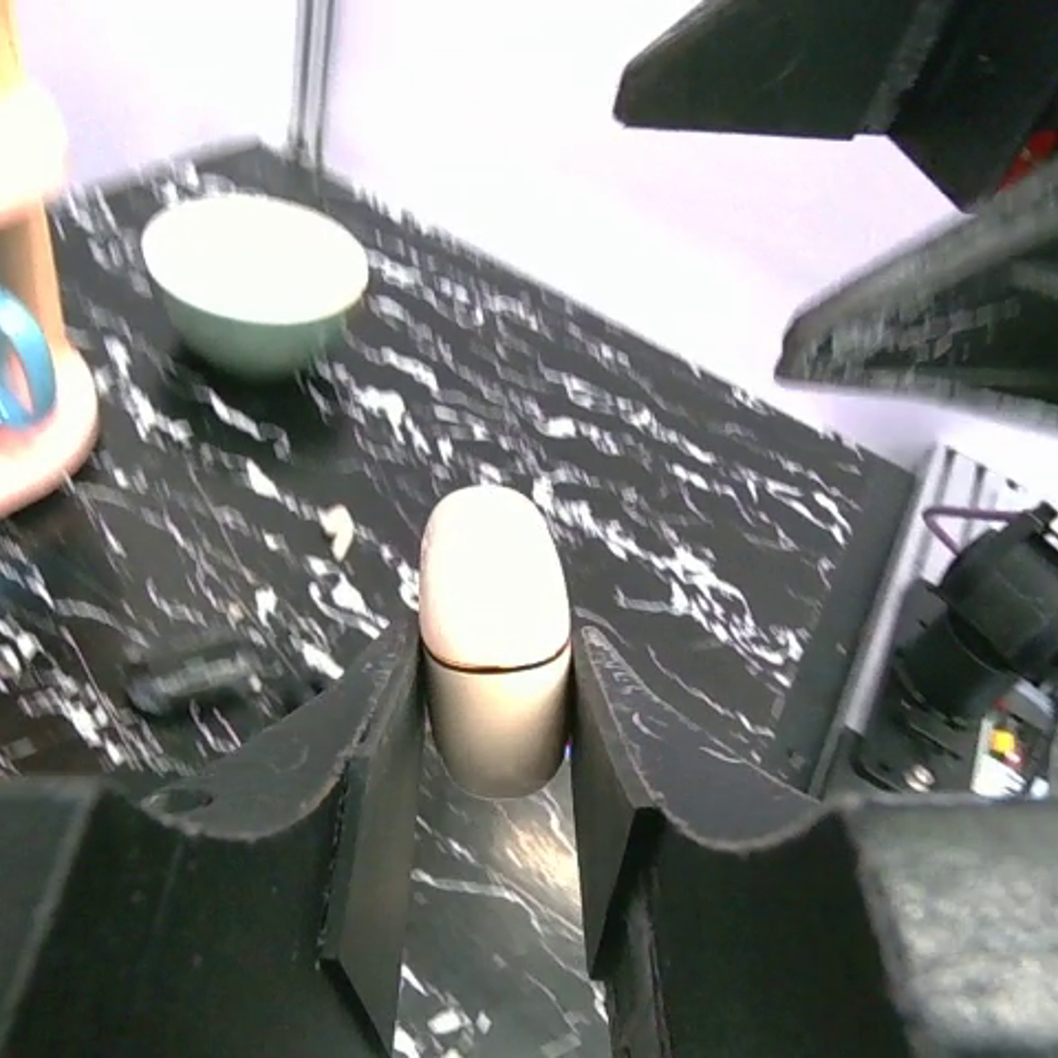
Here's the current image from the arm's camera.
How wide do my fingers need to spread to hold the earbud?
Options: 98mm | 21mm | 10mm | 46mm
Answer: 21mm
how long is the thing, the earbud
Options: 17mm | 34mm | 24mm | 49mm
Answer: 49mm
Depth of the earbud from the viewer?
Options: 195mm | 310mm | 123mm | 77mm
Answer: 123mm
